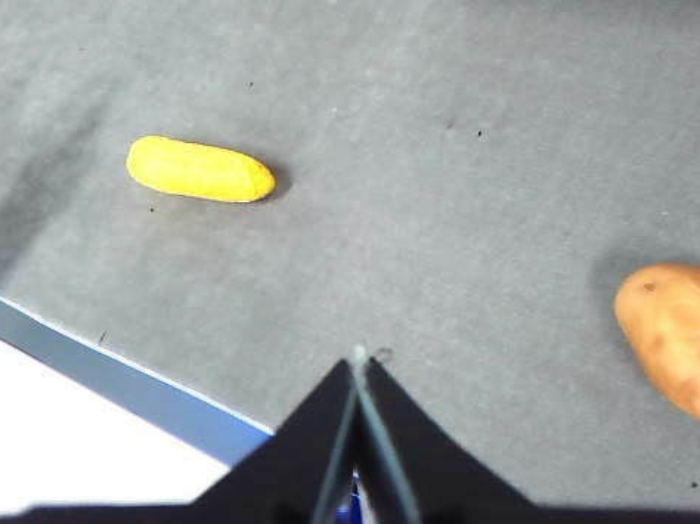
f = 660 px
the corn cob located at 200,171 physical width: 4.3 centimeters
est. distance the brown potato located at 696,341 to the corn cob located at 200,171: 35.6 centimeters
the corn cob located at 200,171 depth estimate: 51.1 centimeters
